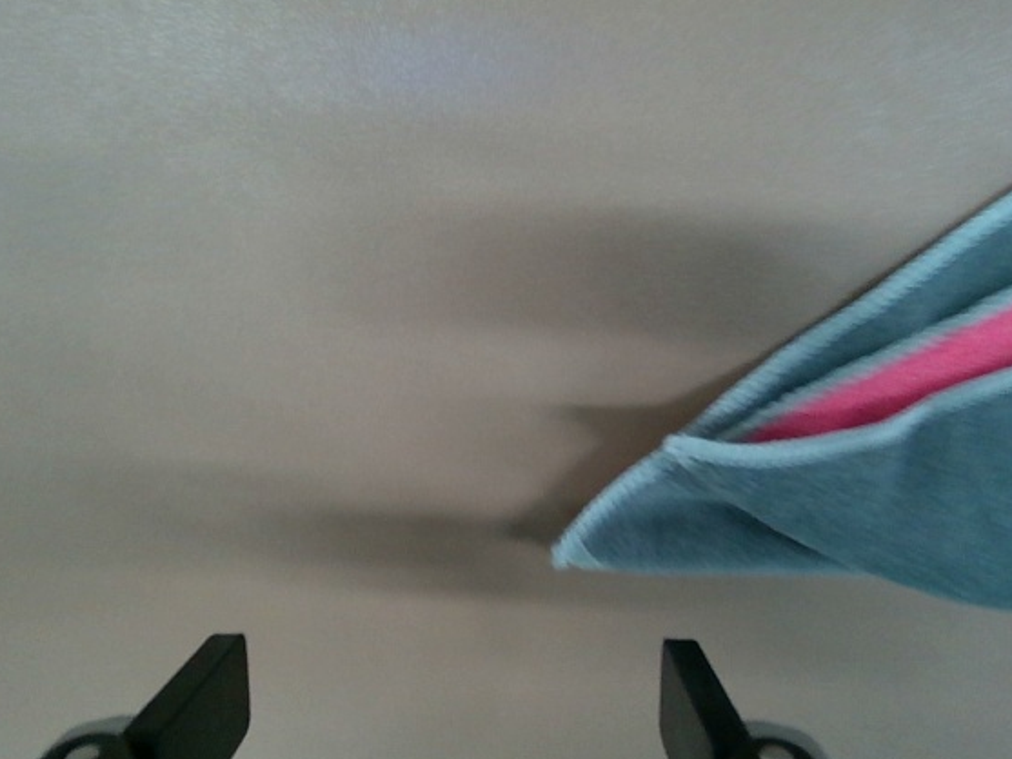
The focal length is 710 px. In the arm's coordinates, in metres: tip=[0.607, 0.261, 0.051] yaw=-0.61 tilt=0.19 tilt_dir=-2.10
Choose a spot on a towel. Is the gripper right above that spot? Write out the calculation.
Towel: pixel (900, 447)
Going straight down, the gripper lands at: (468, 534)
Error right in the picture ≈ 0.116 m
Error up in the picture ≈ 0.037 m
Picture right, in the arm's axes = (cos(yaw), sin(yaw)) = (cos(-0.61), sin(-0.61)) = (0.820, -0.573)
Picture up, in the arm's axes = (-sin(yaw), cos(yaw)) = (0.573, 0.820)
Move = error right * picture right + error up * picture up = 0.116 * (0.820, -0.573) + 0.037 * (0.573, 0.820) = (0.116, -0.036) m
Goal = tip + move = (0.607, 0.261) + (0.116, -0.036) = (0.723, 0.225) m
Distance to move = sqrt(0.116^2 + (-0.036)^2) = 0.121 m
Lined up (within 0.02 m)? 0.121 >= 0.02, so no
